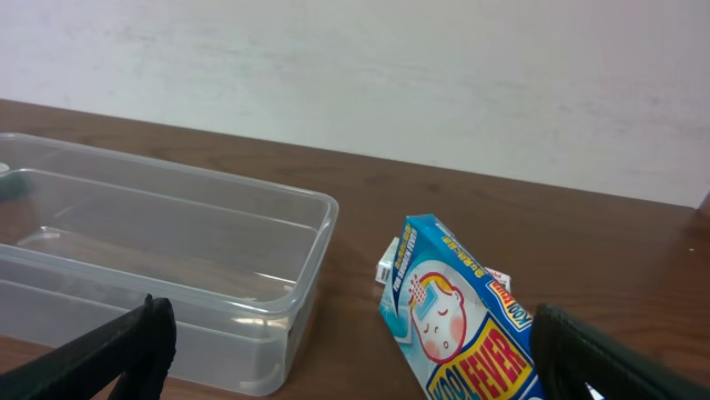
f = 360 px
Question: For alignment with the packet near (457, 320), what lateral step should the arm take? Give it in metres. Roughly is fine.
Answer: Right by 0.07m

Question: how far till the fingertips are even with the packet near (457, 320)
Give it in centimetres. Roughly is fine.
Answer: Approximately 10cm

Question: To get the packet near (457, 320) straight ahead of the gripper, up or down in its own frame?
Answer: Down

